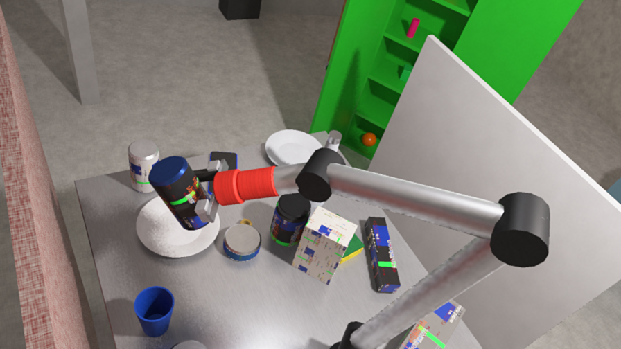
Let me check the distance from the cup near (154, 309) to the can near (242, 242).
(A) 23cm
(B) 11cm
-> (A) 23cm
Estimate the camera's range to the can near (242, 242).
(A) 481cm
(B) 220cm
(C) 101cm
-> (C) 101cm
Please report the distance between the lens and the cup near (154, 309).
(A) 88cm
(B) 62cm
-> (A) 88cm
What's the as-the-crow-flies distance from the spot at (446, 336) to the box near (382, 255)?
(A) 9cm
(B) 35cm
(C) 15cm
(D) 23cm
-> (D) 23cm
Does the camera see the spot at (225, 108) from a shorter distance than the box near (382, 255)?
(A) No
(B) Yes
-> (A) No
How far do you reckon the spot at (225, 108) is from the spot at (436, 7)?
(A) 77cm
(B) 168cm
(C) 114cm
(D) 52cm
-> (C) 114cm
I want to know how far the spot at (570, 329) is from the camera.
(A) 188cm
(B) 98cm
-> (A) 188cm
